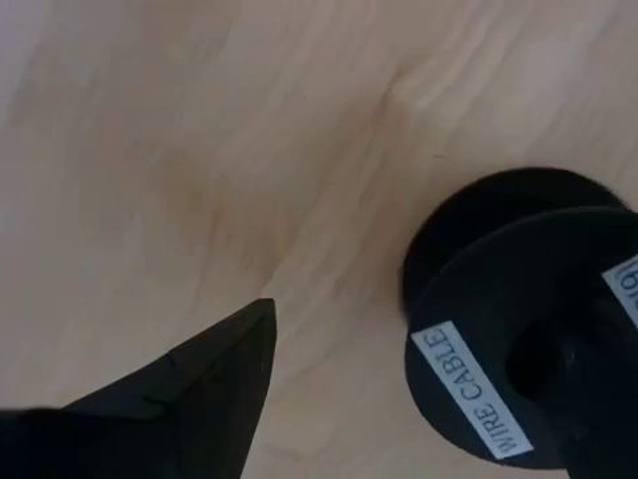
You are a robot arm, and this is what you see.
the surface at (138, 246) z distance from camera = 12.9 cm
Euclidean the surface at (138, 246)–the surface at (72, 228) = 1.9 cm
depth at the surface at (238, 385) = 8.2 cm
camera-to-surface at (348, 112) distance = 11.6 cm
